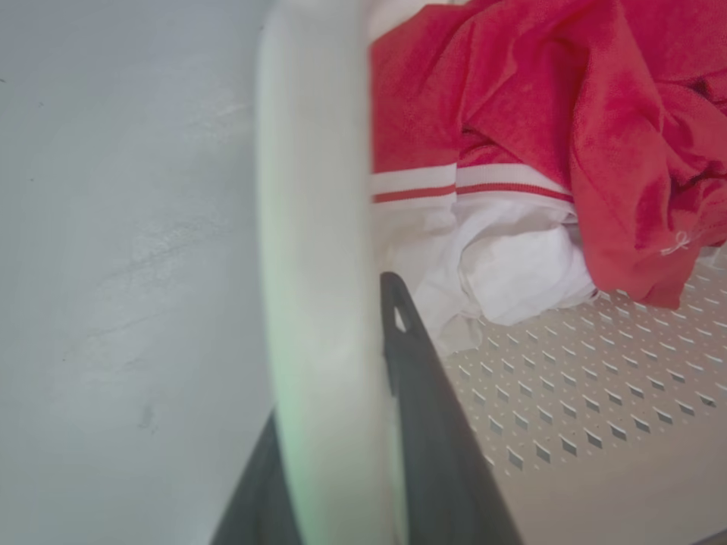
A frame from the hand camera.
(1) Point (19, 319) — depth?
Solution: Point (19, 319) sits about 22.3cm away.
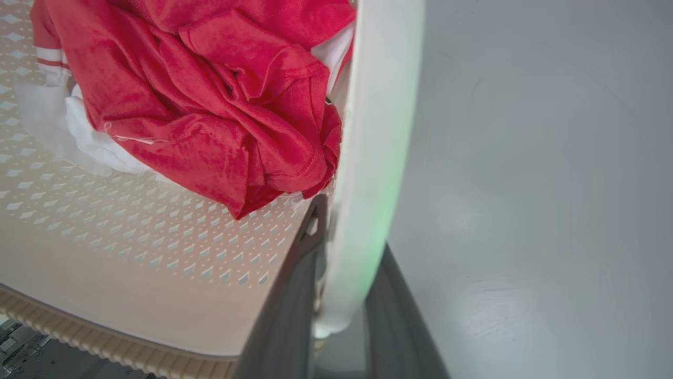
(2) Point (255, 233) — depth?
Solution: Point (255, 233) sits about 20.2cm away.
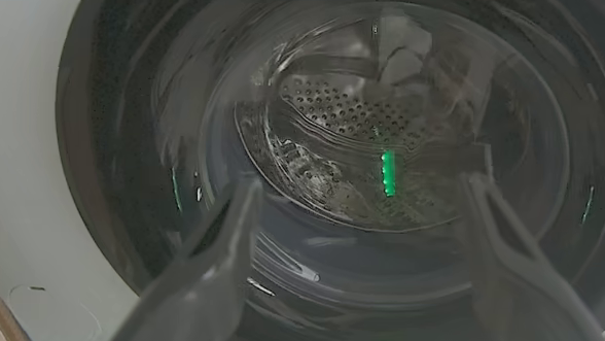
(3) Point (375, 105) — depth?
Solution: Point (375, 105) sits about 43.3cm away.
